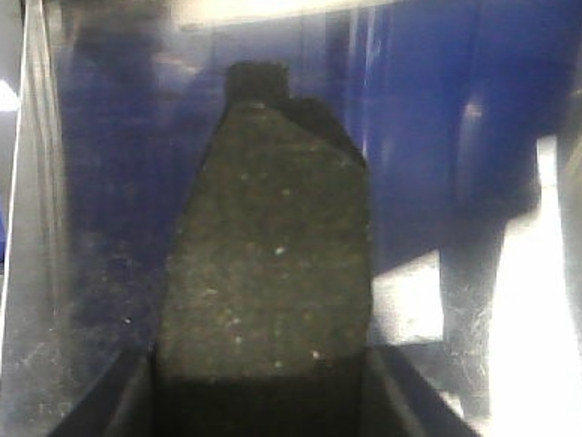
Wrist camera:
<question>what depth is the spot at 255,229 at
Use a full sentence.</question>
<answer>The spot at 255,229 has a depth from the camera of 4.7 inches.</answer>
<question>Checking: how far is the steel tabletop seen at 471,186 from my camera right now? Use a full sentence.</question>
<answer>The range from the camera to the steel tabletop seen at 471,186 is 18.1 inches.</answer>
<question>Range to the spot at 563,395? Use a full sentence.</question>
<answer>From the viewpoint of this photo, the spot at 563,395 is 14.3 inches away.</answer>
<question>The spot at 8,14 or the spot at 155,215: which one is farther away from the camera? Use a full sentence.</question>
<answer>Of the spot at 8,14 and the spot at 155,215, the one farther from the camera is the spot at 8,14.</answer>
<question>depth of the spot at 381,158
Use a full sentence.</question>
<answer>From where the picture was taken, the spot at 381,158 is about 18.3 inches away.</answer>
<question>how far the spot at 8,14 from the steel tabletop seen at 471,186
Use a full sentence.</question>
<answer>As the crow flies, the spot at 8,14 to the steel tabletop seen at 471,186 is 15.0 inches.</answer>
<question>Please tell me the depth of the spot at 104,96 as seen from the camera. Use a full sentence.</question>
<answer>The camera's distance to the spot at 104,96 comes out to 18.5 inches.</answer>
